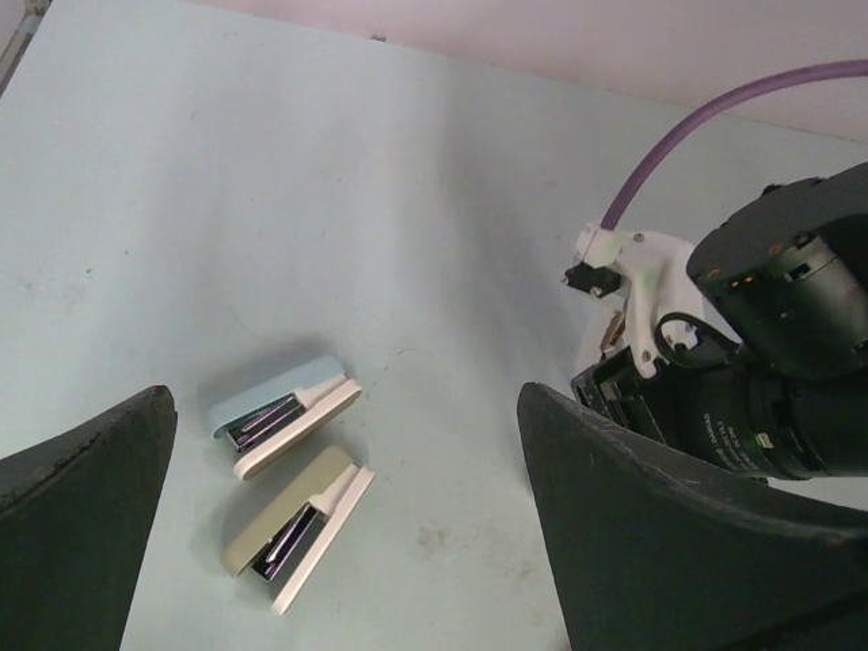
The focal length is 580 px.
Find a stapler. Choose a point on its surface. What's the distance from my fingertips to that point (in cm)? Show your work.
Where the fingertips would meet: pixel (345, 396), depth ≈ 14.9 cm
Stapler: pixel (281, 545), depth ≈ 35.1 cm
Forward = object depth − fingertip depth = 35.1 − 14.9 = 20.2 cm
Right of the fingertips ≈ -4.2 cm
Down from the fingertips ≈ 11.4 cm
Straight-line distance = √(forward² + right² + down²) = √(20.2² + (-4.2)² + 11.4²) = 23.6 cm
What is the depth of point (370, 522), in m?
0.392
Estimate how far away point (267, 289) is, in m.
0.465
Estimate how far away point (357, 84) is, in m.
0.608
